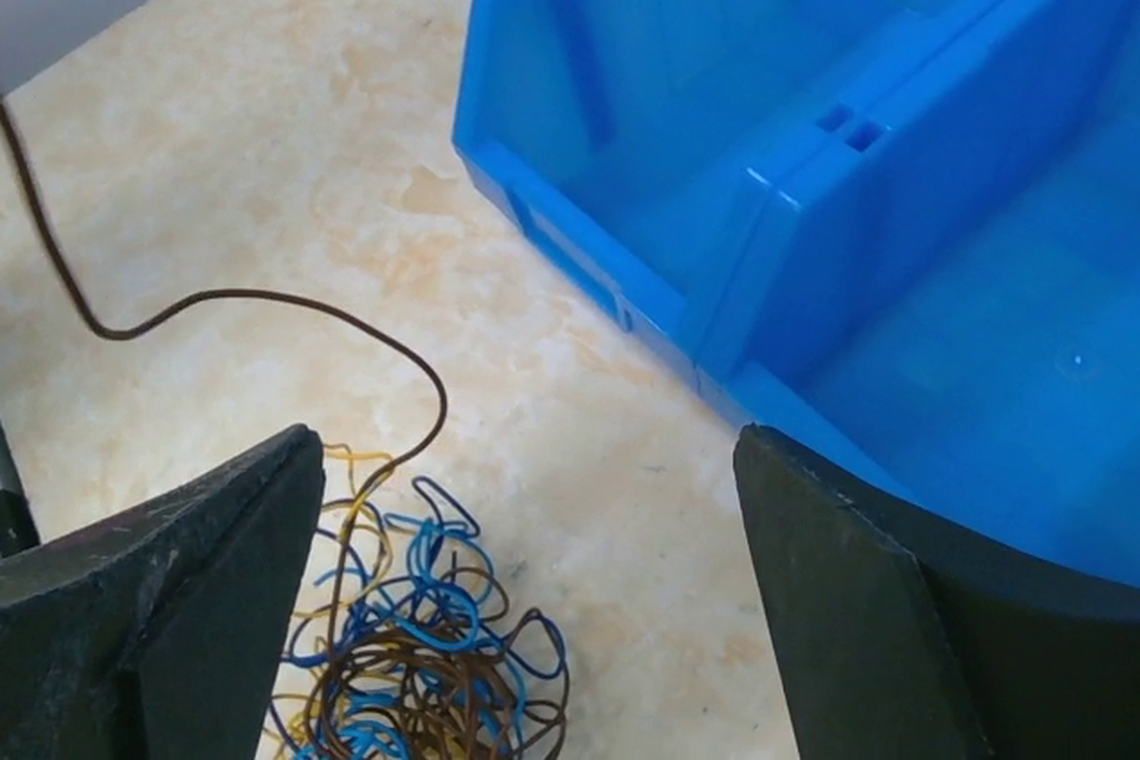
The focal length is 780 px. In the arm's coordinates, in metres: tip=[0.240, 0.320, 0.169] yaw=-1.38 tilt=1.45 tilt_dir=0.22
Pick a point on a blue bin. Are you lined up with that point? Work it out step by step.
Blue bin: at (1022, 310)
Where the gripper would land if lowered vertically: (634, 624)
Error right in the image ~ 0.157 m
Error up in the image ~ 0.105 m
Image right, in the arm's axes = (cos(yaw), sin(yaw)) = (cos(-1.38), sin(-1.38)) = (0.190, -0.982)
Image up, in the arm's axes = (-sin(yaw), cos(yaw)) = (0.982, 0.190)
Move = error right * image right + error up * image up = 0.157 * (0.190, -0.982) + 0.105 * (0.982, 0.190) = (0.133, -0.134) m
Target = tip + move = (0.240, 0.320) + (0.133, -0.134) = (0.373, 0.186) m
Length of the move = sqrt(0.133**2 + (-0.134)**2) = 0.189 m
Lined up (within 0.02 m)? 0.189 >= 0.02, so no
